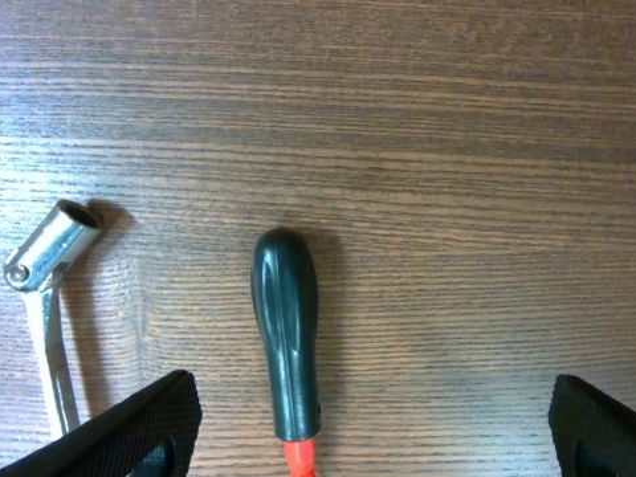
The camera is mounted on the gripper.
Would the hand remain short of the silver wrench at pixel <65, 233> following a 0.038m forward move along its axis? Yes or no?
Yes.
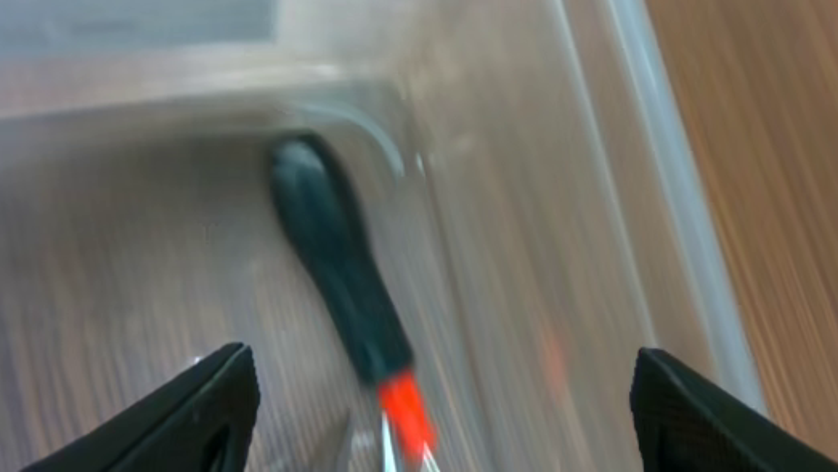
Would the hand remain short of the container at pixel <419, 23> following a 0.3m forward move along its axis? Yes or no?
No.
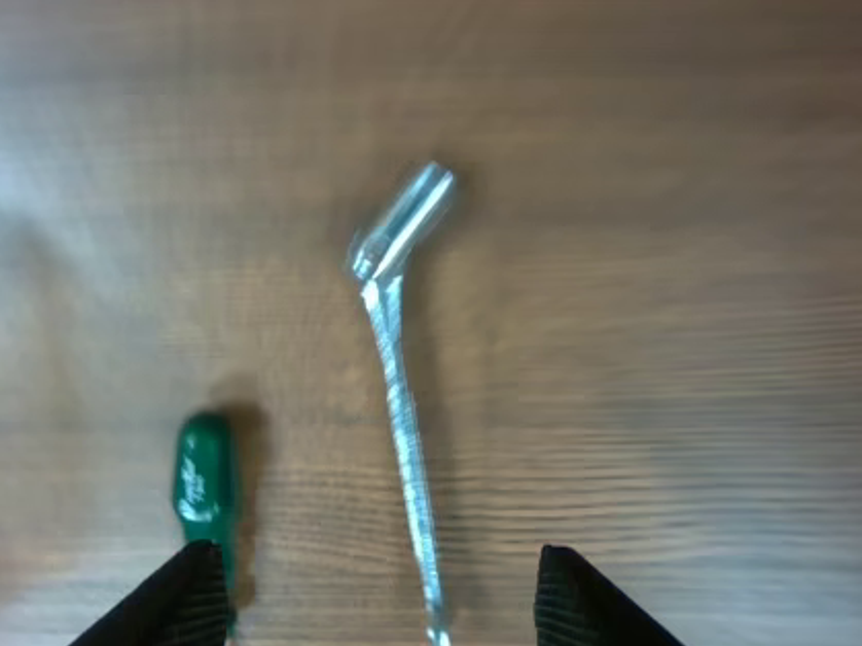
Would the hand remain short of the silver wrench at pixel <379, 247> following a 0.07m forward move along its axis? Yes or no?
Yes.
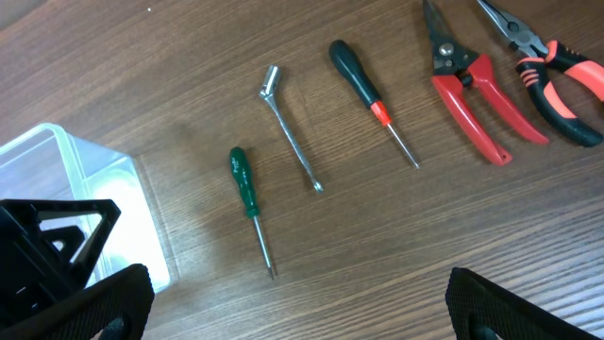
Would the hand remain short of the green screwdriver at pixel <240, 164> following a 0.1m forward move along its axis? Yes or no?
Yes.
